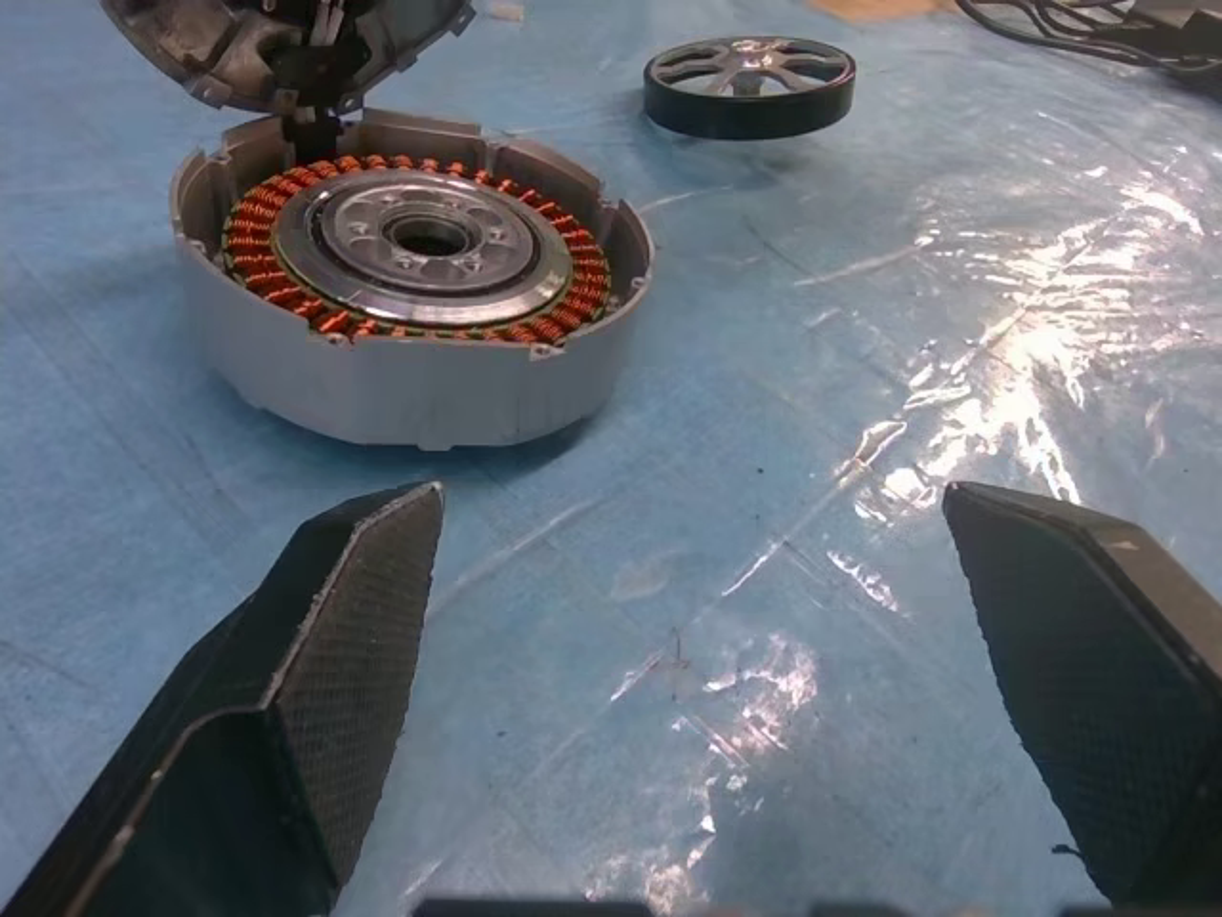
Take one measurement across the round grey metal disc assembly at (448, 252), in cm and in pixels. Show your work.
True size ~ 5.7 cm
Edge pixels: (276, 224), (570, 273)
Size in the image = sqrt((570 - 276)**2 + (273 - 224)**2) = 298 px
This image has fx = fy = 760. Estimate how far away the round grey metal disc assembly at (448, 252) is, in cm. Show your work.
Distance = focal length * true size / size in the image = 760 * 5.7 / 298 = 14.5 cm
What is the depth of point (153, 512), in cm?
12.1
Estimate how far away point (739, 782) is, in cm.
11.3
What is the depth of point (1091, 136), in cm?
39.1
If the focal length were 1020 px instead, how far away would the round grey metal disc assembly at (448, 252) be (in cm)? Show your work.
Distance = focal length * true size / size in the image = 1020 * 5.7 / 298 = 19.5 cm
